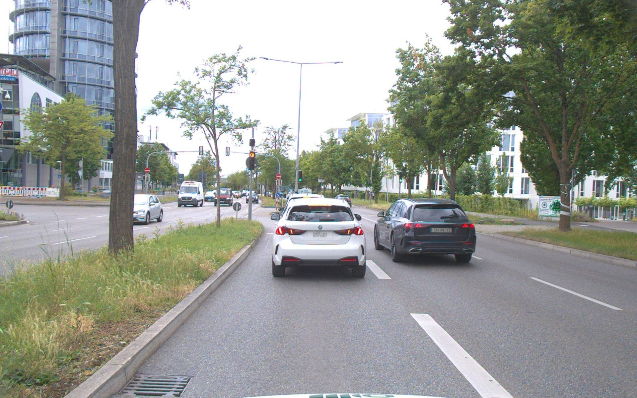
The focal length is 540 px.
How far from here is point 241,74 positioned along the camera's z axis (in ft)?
64.8

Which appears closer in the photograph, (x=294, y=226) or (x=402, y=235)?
(x=294, y=226)

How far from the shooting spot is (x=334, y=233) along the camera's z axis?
975 centimetres

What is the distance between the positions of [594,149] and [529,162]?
408 centimetres

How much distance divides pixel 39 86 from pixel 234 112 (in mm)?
64630

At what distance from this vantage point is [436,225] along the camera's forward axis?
1128 centimetres

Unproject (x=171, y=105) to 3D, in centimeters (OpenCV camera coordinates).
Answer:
(-530, -298, 1869)

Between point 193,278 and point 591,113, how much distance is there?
16.7 meters

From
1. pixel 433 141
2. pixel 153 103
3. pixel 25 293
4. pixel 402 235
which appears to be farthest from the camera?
pixel 433 141

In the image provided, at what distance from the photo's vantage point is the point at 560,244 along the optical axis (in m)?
16.2

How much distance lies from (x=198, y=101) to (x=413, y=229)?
30.3ft

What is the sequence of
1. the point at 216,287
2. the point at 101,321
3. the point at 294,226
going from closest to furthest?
the point at 101,321 → the point at 216,287 → the point at 294,226

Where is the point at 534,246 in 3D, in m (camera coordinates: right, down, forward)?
(6.78, 1.55, 17.24)

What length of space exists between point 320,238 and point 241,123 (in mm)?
9735

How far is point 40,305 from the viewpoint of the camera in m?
5.64

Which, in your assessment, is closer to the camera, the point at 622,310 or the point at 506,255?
the point at 622,310

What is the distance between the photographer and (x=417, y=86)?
3608 cm

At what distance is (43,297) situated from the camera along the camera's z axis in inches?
252

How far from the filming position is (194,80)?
18.4 meters

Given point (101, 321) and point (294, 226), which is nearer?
point (101, 321)

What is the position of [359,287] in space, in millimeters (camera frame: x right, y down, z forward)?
(606, 1498, 9206)

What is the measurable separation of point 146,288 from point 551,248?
43.5 ft

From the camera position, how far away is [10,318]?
5468 millimetres
